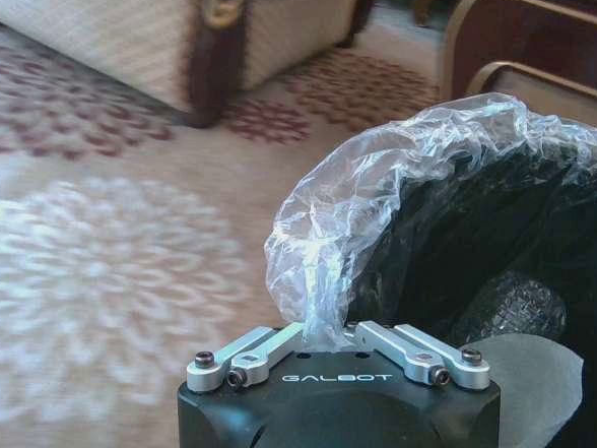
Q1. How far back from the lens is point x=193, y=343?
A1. 55.1 centimeters or so.

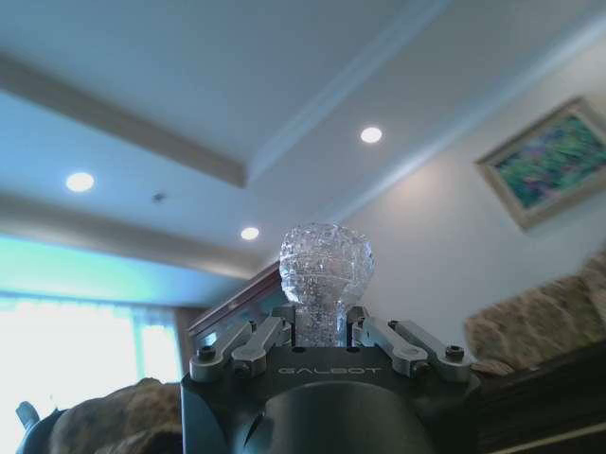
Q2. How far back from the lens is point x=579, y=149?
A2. 253.3 centimeters or so.

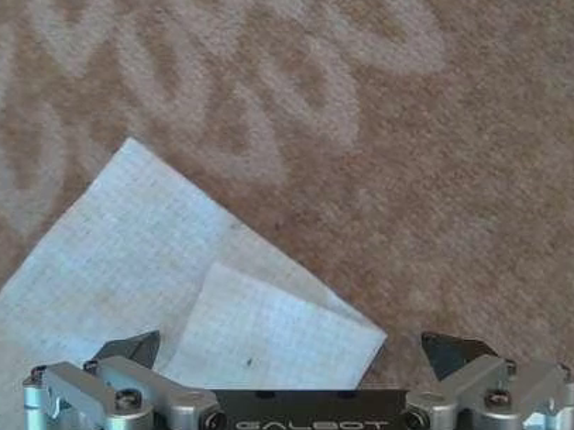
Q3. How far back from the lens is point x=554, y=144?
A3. 24.2 centimeters or so.

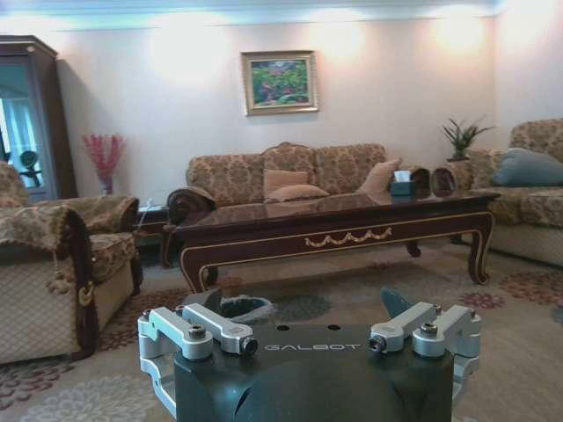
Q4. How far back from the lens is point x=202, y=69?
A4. 366.2 centimeters or so.

